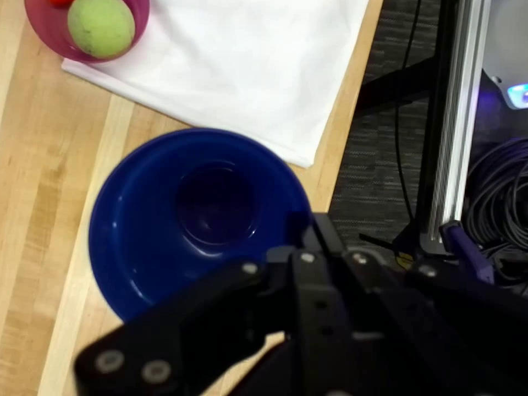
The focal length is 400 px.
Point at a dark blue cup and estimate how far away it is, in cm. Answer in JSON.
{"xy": [135, 220], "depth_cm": 19.3}
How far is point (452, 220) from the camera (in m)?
0.511
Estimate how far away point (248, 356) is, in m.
0.118
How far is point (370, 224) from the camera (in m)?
1.633
